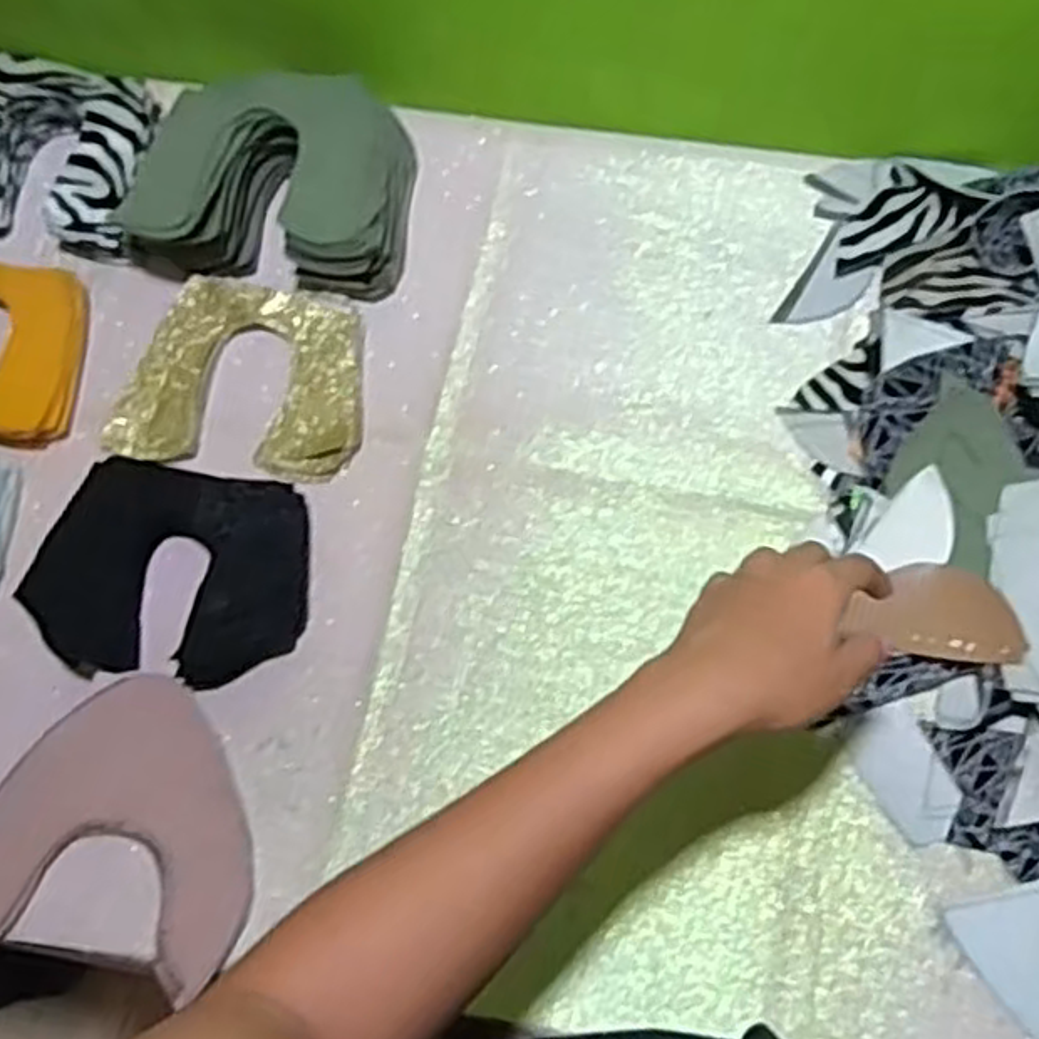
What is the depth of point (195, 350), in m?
0.688
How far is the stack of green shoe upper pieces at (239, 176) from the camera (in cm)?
72.1
